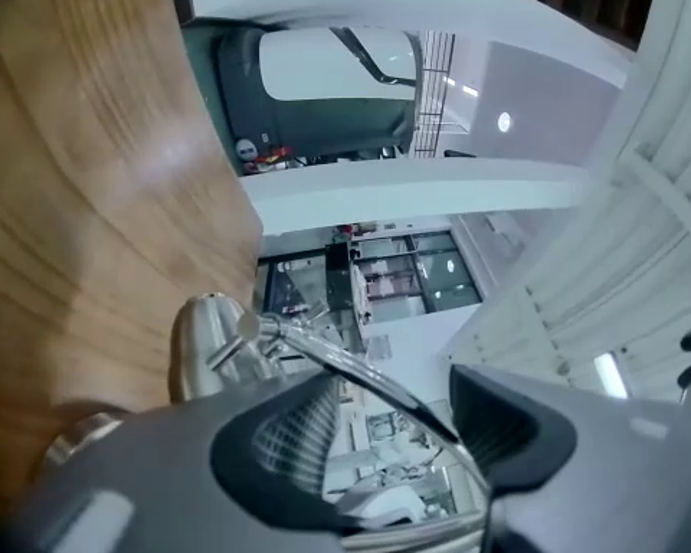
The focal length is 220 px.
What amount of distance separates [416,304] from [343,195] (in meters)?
5.71

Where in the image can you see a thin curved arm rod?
[359,376]

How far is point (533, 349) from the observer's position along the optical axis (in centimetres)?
185.6

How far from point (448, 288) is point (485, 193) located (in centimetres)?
578.8

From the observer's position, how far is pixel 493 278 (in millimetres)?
5232

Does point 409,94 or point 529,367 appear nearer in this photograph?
point 409,94

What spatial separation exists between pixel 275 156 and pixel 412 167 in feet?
2.38

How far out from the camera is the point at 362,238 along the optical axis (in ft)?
24.71

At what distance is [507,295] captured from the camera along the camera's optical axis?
2.07 metres

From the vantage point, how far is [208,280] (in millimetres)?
258

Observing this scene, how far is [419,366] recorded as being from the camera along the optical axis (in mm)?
4648

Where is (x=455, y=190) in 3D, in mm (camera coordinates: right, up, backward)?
(487, 390, -841)

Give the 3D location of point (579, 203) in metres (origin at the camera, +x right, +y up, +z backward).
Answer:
(1.534, 0.475, -0.865)

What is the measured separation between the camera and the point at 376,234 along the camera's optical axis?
7436 mm

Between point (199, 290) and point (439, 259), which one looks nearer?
point (199, 290)

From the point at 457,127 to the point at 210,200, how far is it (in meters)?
7.72

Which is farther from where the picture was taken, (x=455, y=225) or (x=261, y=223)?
(x=455, y=225)

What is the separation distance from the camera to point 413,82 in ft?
2.60
